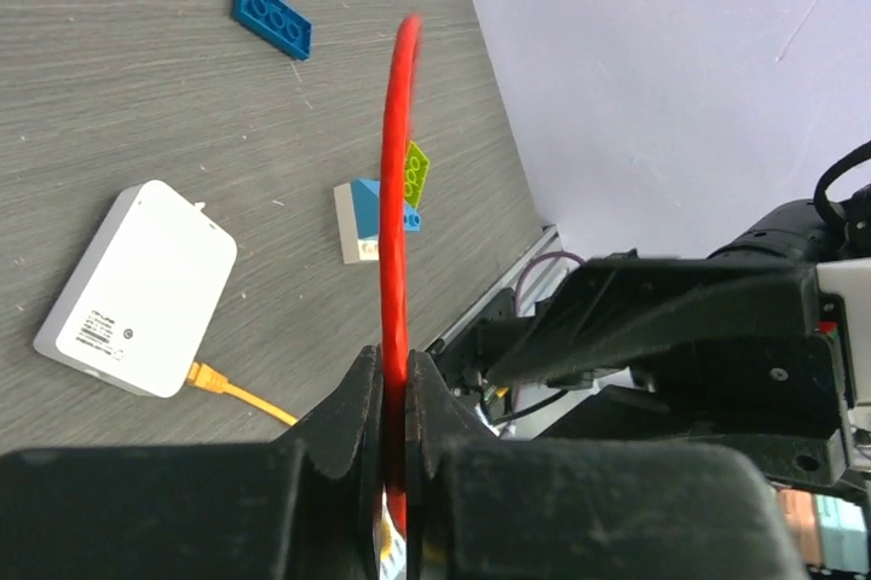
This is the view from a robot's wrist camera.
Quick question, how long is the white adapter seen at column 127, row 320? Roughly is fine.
4 in
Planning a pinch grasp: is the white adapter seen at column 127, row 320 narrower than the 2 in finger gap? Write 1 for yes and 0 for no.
0
